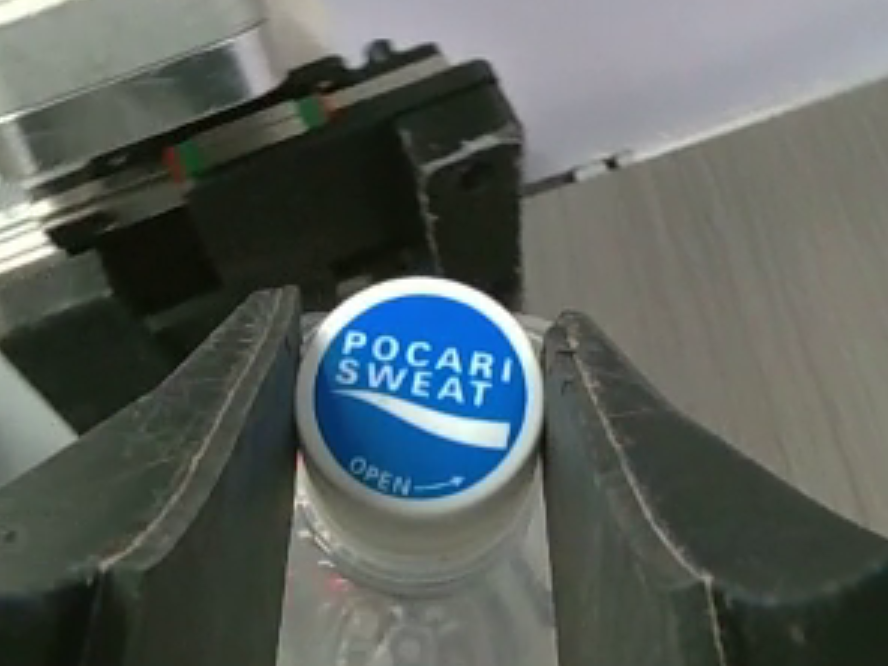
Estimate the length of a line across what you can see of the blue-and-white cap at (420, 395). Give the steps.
Physical size ~ 2.6 cm
Edges: (420, 280), (420, 514)
Size in pixels = 514 - 280 = 234 px
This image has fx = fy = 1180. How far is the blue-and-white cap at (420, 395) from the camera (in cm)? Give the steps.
Distance = focal length * physical size / size in pixels = 1180 * 2.6 / 234 = 13.1 cm
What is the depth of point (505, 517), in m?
0.143
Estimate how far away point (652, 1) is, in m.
0.763
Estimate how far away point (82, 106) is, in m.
0.157
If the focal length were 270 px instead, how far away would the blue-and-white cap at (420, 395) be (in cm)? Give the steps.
Distance = focal length * physical size / size in pixels = 270 * 2.6 / 234 = 3.0 cm
